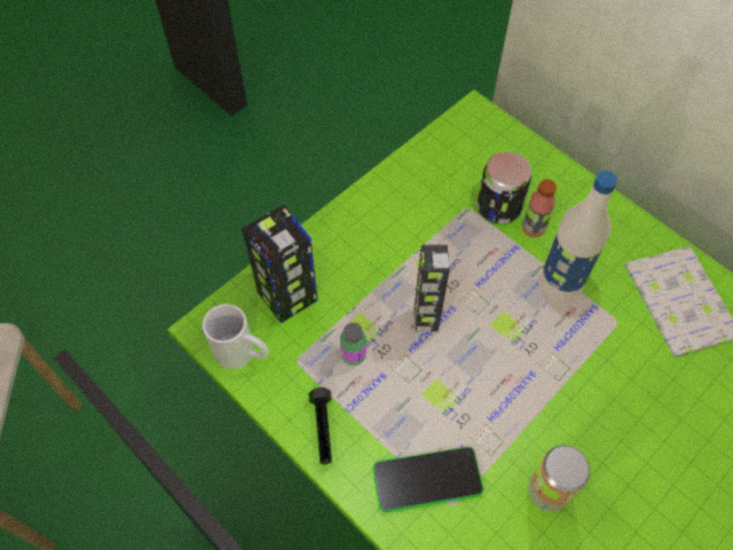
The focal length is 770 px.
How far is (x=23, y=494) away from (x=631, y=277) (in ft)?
5.452

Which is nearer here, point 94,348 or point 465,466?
point 465,466

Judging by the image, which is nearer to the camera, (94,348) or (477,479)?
(477,479)

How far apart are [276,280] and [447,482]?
1.317ft

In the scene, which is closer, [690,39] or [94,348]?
[690,39]

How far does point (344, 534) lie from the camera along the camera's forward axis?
2.014 meters

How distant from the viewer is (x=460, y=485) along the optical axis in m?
1.151

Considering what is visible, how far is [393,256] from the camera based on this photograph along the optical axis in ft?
4.487

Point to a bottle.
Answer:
[578, 243]

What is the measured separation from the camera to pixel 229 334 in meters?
1.285

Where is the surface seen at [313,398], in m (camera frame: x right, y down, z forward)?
(-0.083, 0.192, 1.201)

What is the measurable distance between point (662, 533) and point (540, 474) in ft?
0.738

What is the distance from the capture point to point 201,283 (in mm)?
2398

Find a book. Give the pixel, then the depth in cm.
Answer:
(683,301), 131.0 cm

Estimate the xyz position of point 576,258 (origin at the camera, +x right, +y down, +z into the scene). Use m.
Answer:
(0.330, -0.026, 1.194)

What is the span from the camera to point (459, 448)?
3.871 feet

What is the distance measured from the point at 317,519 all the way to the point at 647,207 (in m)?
1.157

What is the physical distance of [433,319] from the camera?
124.9 cm

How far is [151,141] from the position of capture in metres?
2.685

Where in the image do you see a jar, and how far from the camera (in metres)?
(504,187), 1.309 metres
